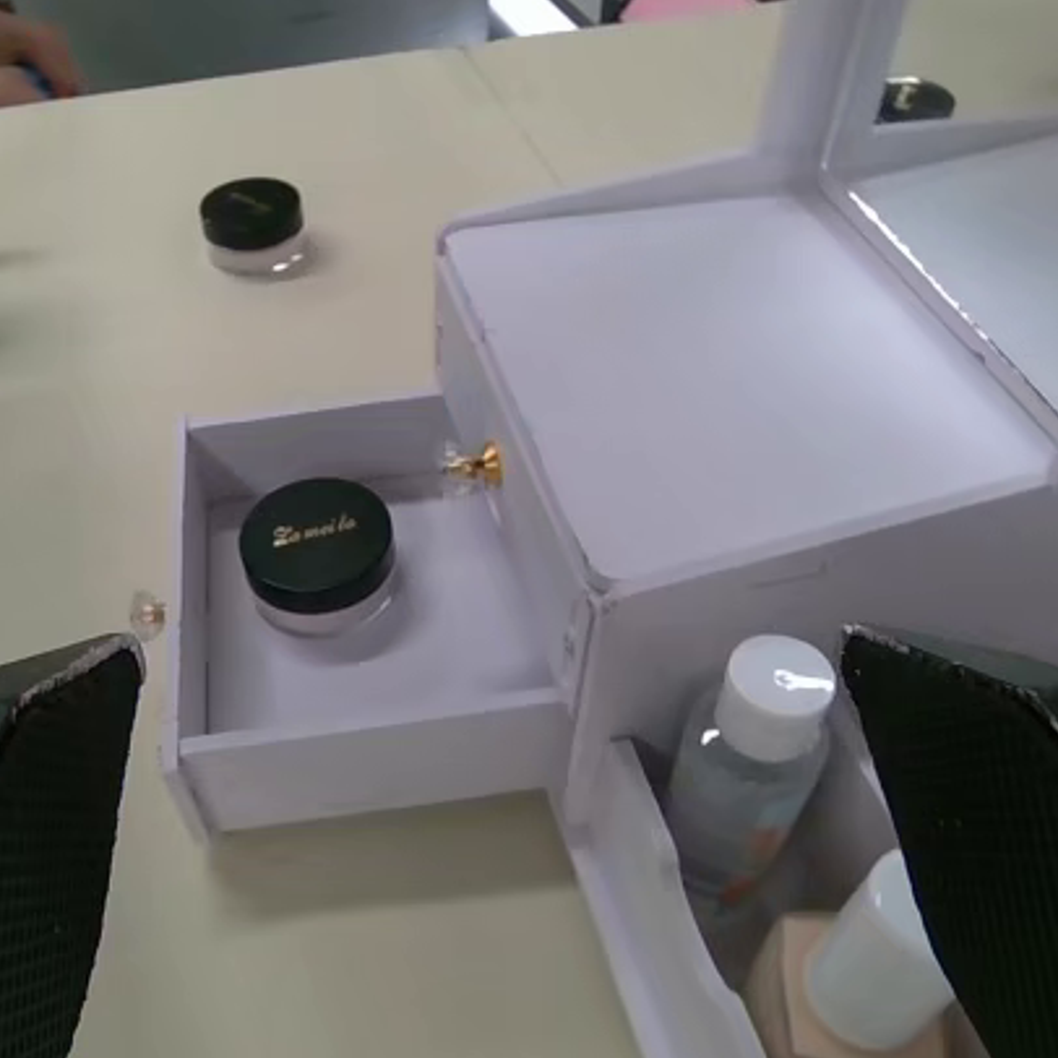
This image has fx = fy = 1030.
Operator: right or left: to end up in the horizontal centre of the frame, which way does the cap at column 780, row 681 move?
Robot: left
Operator: width of the cap at column 780, row 681 less than 50 millimetres? Return a boolean.
Robot: true
Operator: In which direction, left or right, would the beige bottle need to slide to be horizontally centred in this wrist-camera image?
Robot: left
Operator: Which way across the photo must the beige bottle be dragged so that it reaches the drawer at column 405, row 728? Answer right or left.
Robot: left
Operator: Which way does the drawer at column 405, row 728 have to go in the picture to reach the beige bottle? Up or down?
Robot: down
Operator: Which way does the beige bottle have to go in the picture to reach the cap at column 780, row 681? Up or down?
Robot: up
